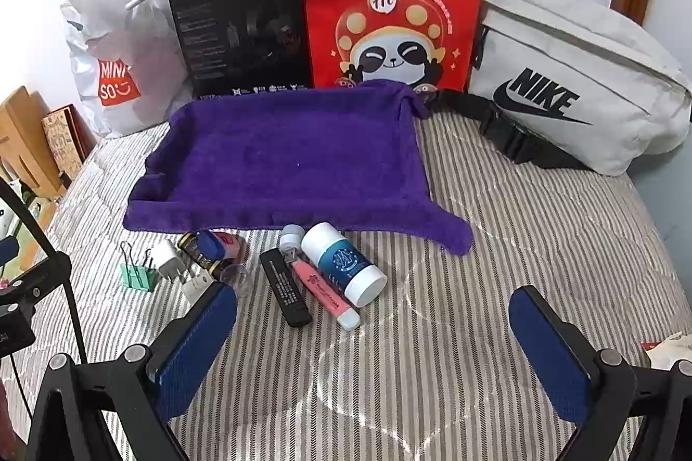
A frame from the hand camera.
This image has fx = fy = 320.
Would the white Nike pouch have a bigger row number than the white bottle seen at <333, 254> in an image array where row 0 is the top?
no
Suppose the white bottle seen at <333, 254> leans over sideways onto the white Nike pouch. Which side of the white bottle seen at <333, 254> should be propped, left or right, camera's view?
right
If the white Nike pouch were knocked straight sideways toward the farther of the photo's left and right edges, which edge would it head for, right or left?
left
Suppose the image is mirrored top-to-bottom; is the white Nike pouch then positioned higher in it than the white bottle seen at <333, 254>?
no
